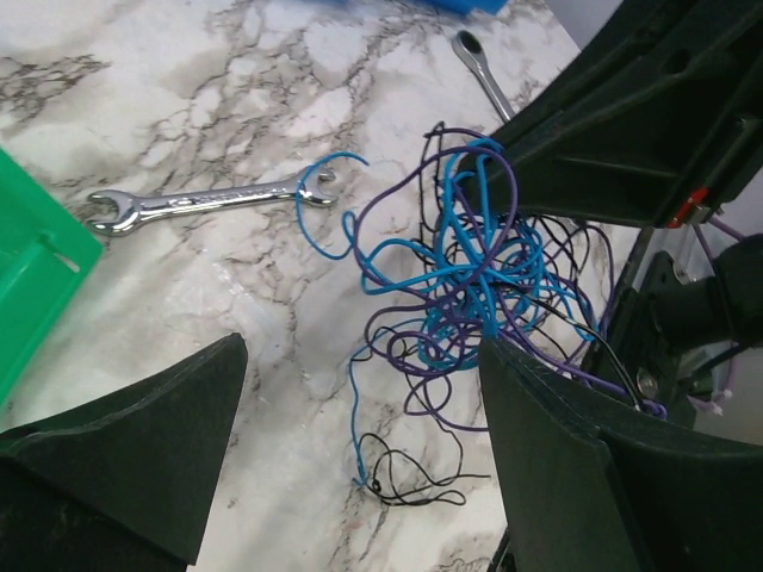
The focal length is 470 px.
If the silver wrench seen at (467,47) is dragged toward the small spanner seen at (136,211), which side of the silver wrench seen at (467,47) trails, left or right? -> Right.
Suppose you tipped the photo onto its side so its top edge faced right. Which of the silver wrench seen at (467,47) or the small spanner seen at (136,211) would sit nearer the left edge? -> The small spanner.
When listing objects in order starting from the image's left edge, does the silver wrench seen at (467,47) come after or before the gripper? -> After.
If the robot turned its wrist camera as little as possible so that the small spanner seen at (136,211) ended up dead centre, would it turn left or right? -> Left.
